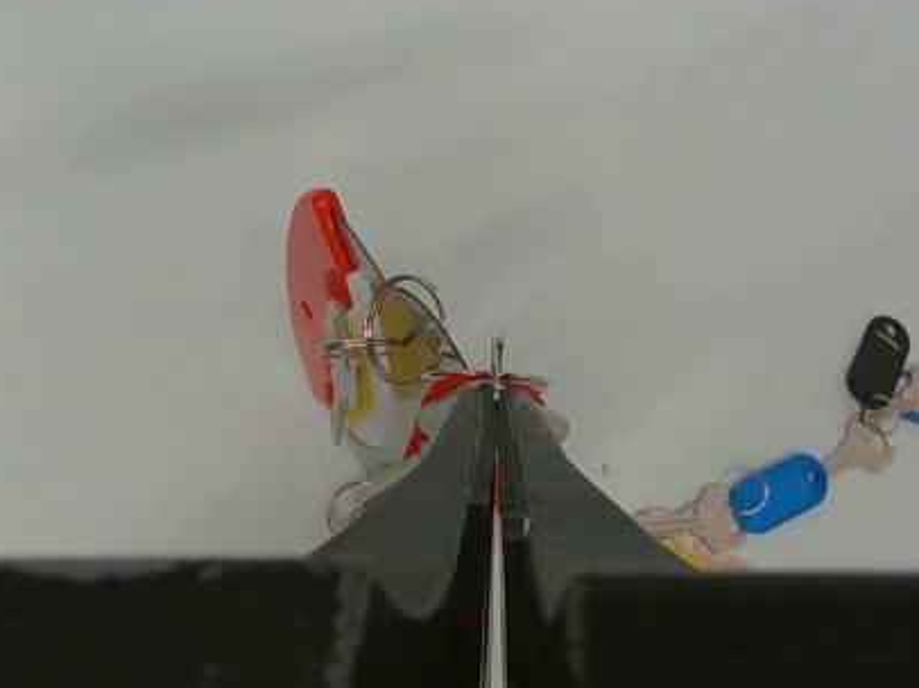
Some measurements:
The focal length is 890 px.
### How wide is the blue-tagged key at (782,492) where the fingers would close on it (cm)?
2.2 cm

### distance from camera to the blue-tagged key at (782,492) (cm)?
I'd estimate 35.3 cm.

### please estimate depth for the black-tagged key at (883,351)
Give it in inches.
Roughly 15.4 in from the viewpoint.

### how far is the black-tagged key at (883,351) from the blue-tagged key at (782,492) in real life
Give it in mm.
About 88 mm, straight-line.

